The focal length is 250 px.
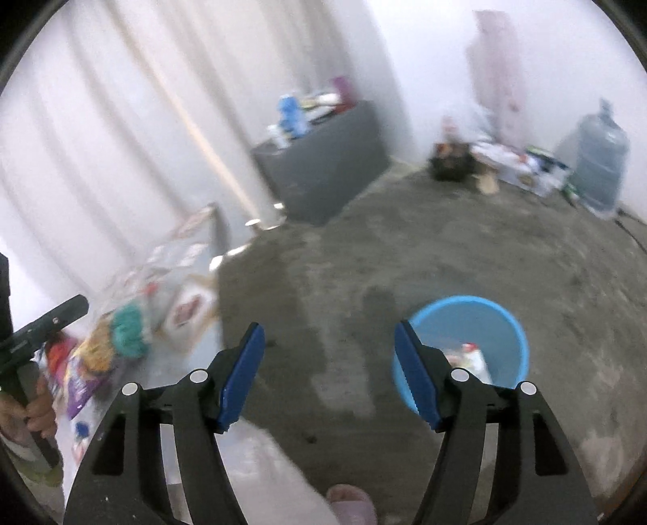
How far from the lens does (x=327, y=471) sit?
18.15 inches

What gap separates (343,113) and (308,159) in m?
0.26

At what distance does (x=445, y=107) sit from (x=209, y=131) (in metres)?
1.09

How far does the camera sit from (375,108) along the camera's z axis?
3.439 feet

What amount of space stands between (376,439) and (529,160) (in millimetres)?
1105

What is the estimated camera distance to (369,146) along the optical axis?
1043 millimetres

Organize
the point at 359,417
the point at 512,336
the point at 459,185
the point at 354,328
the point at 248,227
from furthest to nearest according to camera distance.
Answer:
the point at 248,227 > the point at 459,185 > the point at 354,328 > the point at 359,417 > the point at 512,336

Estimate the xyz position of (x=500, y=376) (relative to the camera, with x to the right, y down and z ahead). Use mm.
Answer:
(328, 212, 363)

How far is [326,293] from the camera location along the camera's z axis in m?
0.83

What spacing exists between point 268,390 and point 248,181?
887 millimetres

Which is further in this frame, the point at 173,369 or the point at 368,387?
the point at 368,387

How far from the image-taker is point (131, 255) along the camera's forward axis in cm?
106.4

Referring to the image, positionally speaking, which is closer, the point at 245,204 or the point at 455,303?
the point at 455,303

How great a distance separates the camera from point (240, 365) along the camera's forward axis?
3.24 inches

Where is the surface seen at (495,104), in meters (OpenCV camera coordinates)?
(0.768, -0.753, 0.784)

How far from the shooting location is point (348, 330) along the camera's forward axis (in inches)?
27.93

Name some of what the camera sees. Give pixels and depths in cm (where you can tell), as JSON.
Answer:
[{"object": "blue bucket", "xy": [506, 323], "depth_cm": 36.0}, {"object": "slipper", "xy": [352, 505]}]

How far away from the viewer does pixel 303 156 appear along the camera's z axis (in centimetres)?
87.8
